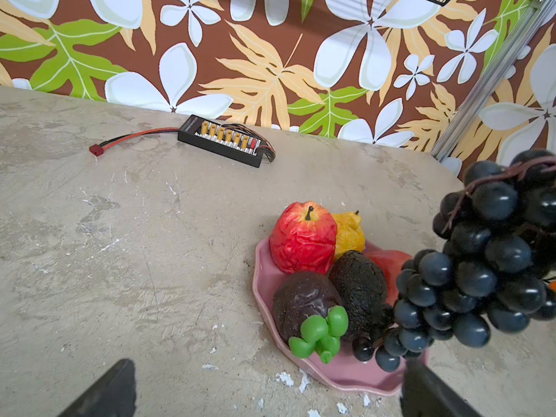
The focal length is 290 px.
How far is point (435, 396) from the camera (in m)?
0.077
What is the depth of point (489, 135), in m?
0.733
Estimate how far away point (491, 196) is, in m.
0.142
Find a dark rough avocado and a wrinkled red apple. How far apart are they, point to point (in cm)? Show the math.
Dark rough avocado: at (355, 274), depth ≈ 27.1 cm
Wrinkled red apple: at (303, 236), depth ≈ 27.6 cm
Offset in the image plane ≈ 5.8 cm
Depth offset = 27.6 - 27.1 = 0.5 cm
Distance = √(offset in the image plane² + depth offset²) = √(5.8² + 0.5²) = 5.8 cm
